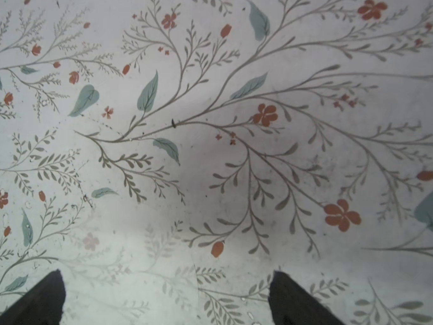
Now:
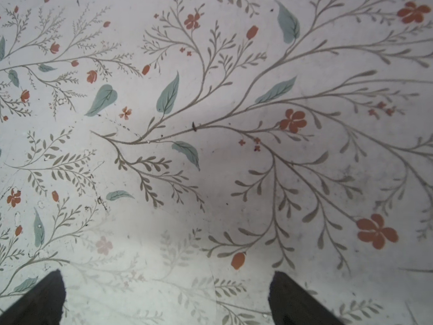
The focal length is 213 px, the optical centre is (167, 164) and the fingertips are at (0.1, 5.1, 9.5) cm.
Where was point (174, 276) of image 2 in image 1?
[158, 266]
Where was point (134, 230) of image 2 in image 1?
[119, 225]
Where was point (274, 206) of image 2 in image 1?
[250, 196]
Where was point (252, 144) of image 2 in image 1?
[228, 138]
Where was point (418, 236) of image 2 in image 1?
[378, 218]
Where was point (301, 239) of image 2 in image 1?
[274, 226]
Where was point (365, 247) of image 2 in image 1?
[332, 230]
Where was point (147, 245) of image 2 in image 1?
[132, 239]
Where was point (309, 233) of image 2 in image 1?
[282, 220]
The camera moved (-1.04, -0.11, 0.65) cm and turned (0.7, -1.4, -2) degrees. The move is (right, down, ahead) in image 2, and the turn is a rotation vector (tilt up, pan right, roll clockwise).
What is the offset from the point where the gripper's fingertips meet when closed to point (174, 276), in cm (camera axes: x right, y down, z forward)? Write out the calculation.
In image 1: (158, 266)
Lens distortion: small
Corrected for the turn = (158, 266) rotated by (-0.7, 1.4, 2) degrees = (160, 269)
Shift in x = 160 − 174 = -14 px
Pixels from centre = 160 − 167 = -7 px
Depth = (focal length × move right − pixels from centre × move ahead) / shift = (213 × (-1.04) − (-7) × 0.65) / (-14) = (-221.52 − (-4.55)) / (-14) = -216.97 / (-14) = 15.5 cm
Right of the camera ≈ 0.5 cm
Down from the camera ≈ 7.6 cm
From the fingertips = (right, down, depth) − fingertips = (0.5, 7.6, 15.5) − (0.1, 5.1, 9.5) = (0.4, 2.5, 6.0) cm
Would closing now pinch that exact spot? no
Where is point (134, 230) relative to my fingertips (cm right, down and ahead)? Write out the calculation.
In image 1: (119, 225)
Lens distortion: small
Corrected for the turn = (119, 225) rotated by (-0.7, 1.4, 2) degrees = (122, 226)
Shift in x = 122 − 134 = -12 px
Pixels from centre = 122 − 167 = -45 px
Depth = (focal length × move right − pixels from centre × move ahead) / shift = (213 × (-1.04) − (-45) × 0.65) / (-12) = (-221.52 − (-29.25)) / (-12) = -192.27 / (-12) = 16.0 cm
Right of the camera ≈ -2.5 cm
Down from the camera ≈ 4.7 cm
From the fingertips = (right, down, depth) − fingertips = (-2.5, 4.7, 16.0) − (0.1, 5.1, 9.5) = (-2.6, -0.4, 6.5) cm
Would closing now pinch that exact spot? no
